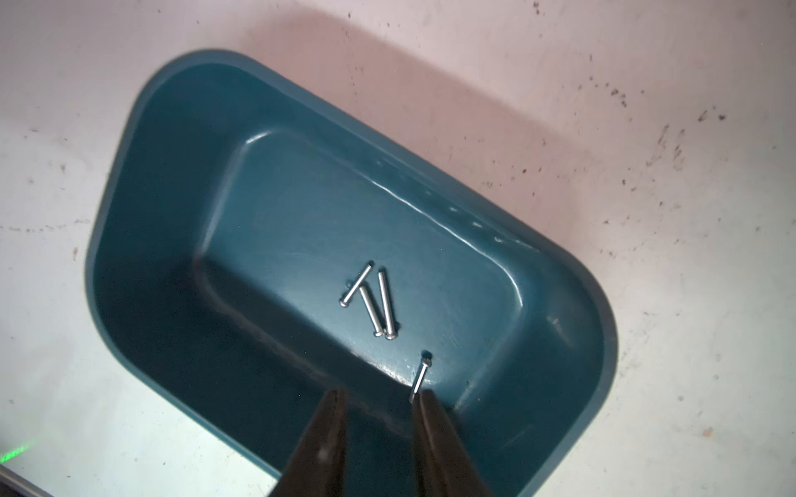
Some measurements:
Input: State the distance between the gripper fingertips and the teal storage box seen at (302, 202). Tell me briefly.
Output: 138 mm, roughly.
